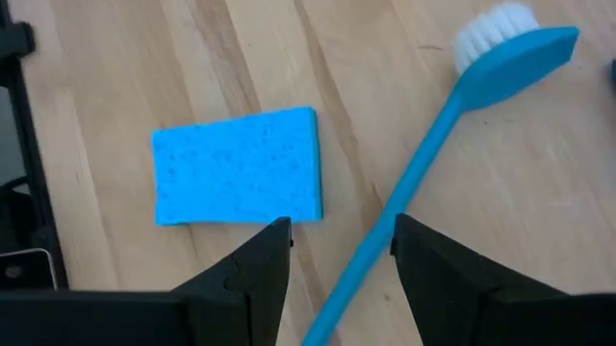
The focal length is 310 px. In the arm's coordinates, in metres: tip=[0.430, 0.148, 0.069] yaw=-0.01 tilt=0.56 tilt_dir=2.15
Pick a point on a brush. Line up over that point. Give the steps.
Brush: at (441, 127)
Going straight down, the gripper lands at: (368, 218)
Offset right in the picture ≈ 0.038 m
Offset up in the picture ≈ 0.044 m
Picture right, in the arm's axes = (cos(yaw), sin(yaw)) = (cos(-0.01), sin(-0.01)) = (1.000, -0.010)
Picture up, in the arm's axes = (-sin(yaw), cos(yaw)) = (0.010, 1.000)
Move = offset right * picture right + offset up * picture up = 0.038 * (1.000, -0.010) + 0.044 * (0.010, 1.000) = (0.038, 0.044) m
Goal = tip + move = (0.430, 0.148) + (0.038, 0.044) = (0.468, 0.192) m
Length of the move = sqrt(0.038^2 + 0.044^2) = 0.058 m
Lined up already (within 0.02 m)? 0.058 >= 0.02, so no
